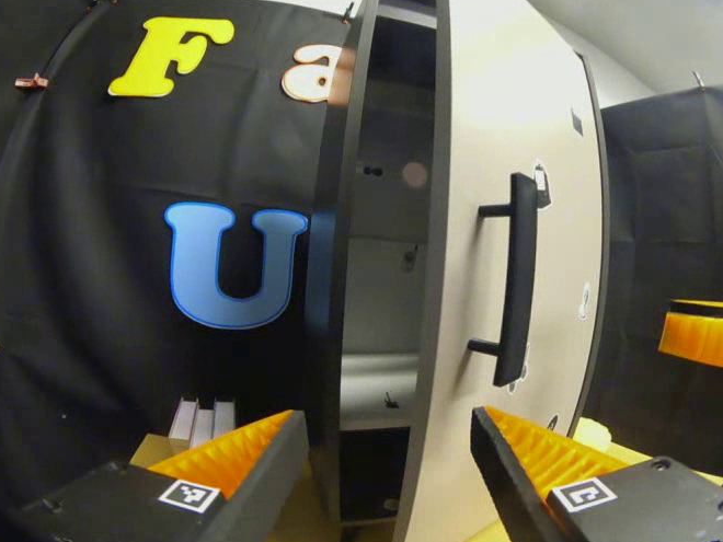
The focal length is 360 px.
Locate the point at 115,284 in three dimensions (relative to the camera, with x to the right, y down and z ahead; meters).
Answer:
(-0.560, 0.045, 0.656)

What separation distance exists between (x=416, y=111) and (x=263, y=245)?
1.547ft

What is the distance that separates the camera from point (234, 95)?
0.730 m

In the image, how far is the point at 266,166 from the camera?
76.4 centimetres

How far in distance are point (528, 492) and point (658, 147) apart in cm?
159.8

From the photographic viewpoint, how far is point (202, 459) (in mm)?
97

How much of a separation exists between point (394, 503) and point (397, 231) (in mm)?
550

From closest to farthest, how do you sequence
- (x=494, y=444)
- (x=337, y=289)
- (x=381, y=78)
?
(x=494, y=444) → (x=337, y=289) → (x=381, y=78)

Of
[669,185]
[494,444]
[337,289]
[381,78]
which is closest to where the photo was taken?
[494,444]

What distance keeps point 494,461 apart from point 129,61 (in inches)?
43.19

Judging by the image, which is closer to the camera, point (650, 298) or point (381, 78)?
point (381, 78)

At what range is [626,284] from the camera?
1155mm

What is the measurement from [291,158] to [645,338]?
1.484 m

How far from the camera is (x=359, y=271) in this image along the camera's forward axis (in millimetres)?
646

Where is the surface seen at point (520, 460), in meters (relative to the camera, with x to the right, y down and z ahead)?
(0.052, 0.074, 0.093)

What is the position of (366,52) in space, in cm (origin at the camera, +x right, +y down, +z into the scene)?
(0.1, -28.7, 33.3)

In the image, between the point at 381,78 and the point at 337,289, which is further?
the point at 381,78

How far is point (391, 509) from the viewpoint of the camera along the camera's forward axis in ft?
1.426

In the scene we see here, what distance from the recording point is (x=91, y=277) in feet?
2.076

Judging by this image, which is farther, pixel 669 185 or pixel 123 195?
pixel 669 185

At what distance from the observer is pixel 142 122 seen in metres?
0.654

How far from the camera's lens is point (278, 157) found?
77.3 centimetres

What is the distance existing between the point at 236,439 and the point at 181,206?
0.724 metres
